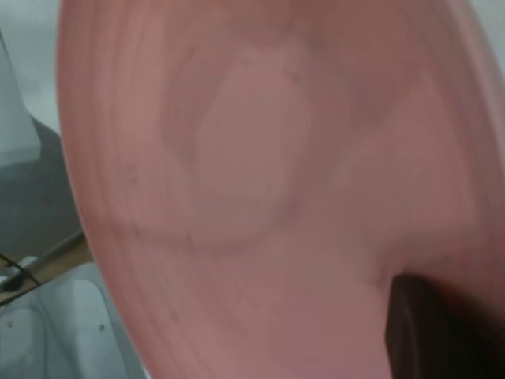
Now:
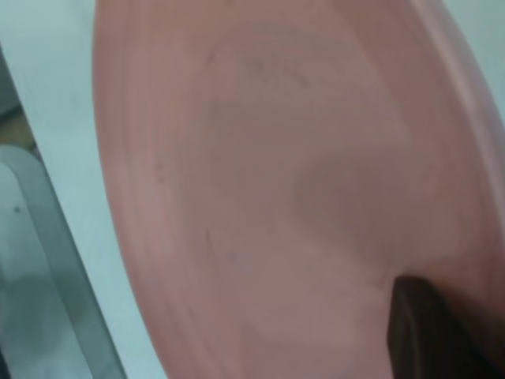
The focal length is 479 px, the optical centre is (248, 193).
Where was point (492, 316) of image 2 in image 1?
on the gripper
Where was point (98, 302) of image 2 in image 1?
out of view
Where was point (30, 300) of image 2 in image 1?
out of view
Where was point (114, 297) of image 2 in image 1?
out of view
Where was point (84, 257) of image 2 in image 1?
out of view
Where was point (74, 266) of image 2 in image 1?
out of view
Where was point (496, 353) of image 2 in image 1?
on the gripper
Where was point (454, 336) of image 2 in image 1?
on the gripper
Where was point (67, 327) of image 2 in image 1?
out of view
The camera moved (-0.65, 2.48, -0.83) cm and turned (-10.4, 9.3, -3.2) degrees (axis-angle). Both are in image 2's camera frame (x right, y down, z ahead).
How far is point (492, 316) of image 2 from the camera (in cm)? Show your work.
In image 1: it moves with the camera, so can't triangulate
Estimated depth ~ 10.9 cm
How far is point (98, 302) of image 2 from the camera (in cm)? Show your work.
In image 1: out of view, so can't triangulate
Estimated depth ~ 32.1 cm
